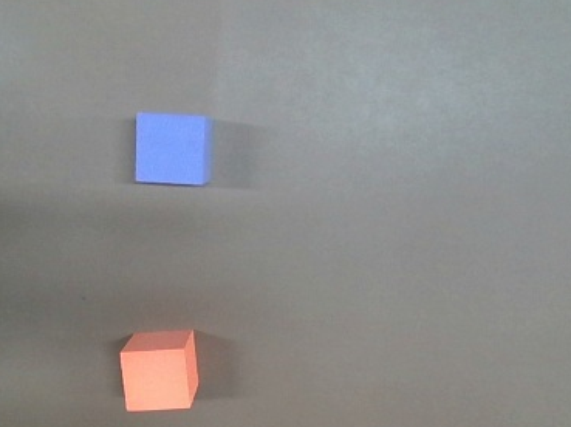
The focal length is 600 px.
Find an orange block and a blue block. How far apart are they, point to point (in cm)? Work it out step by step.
Orange block: at (160, 367), depth ≈ 56.6 cm
Blue block: at (172, 143), depth ≈ 52.3 cm
Gap across the image ≈ 20.5 cm
Depth gap = 56.6 - 52.3 = 4.3 cm
Straight-line distance = sqrt(gap across the image^2 + depth gap^2) = sqrt(20.5^2 + 4.3^2) = 20.9 cm
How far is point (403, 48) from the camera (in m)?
0.562
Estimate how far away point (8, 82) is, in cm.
57.3
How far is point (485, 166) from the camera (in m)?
0.582
